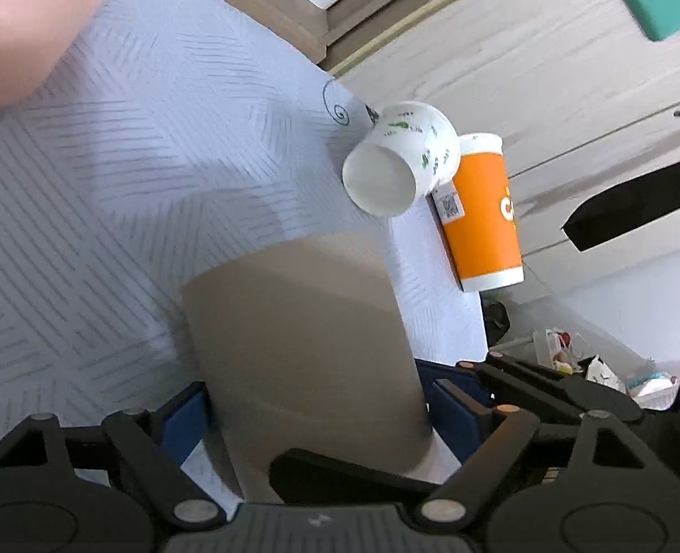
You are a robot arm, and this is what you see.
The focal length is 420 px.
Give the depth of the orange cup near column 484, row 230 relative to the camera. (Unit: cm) 34.8 cm
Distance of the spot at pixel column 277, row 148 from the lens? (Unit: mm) 237 mm
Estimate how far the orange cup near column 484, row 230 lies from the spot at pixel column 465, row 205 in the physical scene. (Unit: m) 0.027 m
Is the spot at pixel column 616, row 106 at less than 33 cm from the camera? No
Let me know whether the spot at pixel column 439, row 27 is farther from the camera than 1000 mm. No
